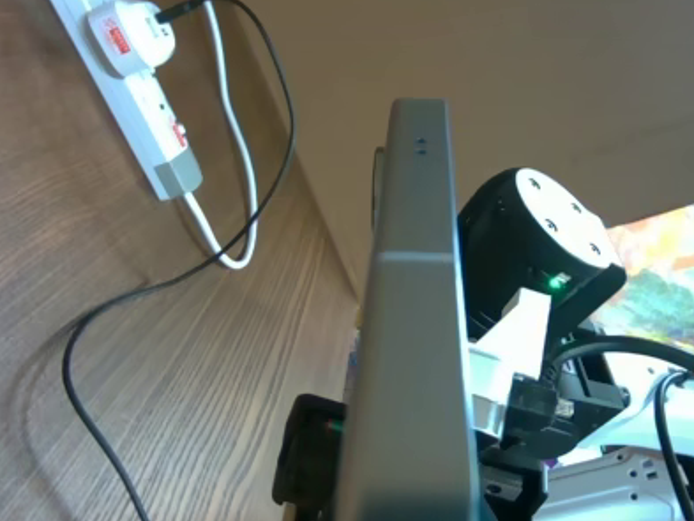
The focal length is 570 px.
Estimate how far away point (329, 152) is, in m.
0.889
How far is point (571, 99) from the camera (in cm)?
84.5
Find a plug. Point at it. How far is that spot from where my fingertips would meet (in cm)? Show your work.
Where the fingertips would meet: pixel (408, 492), depth ≈ 9.5 cm
Plug: pixel (133, 37), depth ≈ 40.7 cm
Ahead = object depth − fingertip depth = 40.7 − 9.5 = 31.2 cm
Right of the fingertips ≈ -20.1 cm
Down from the fingertips ≈ -21.4 cm
Total distance = √(ahead² + right² + down²) = √(31.2² + (-20.1)² + (-21.4)²) = 42.8 cm
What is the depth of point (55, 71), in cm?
39.2
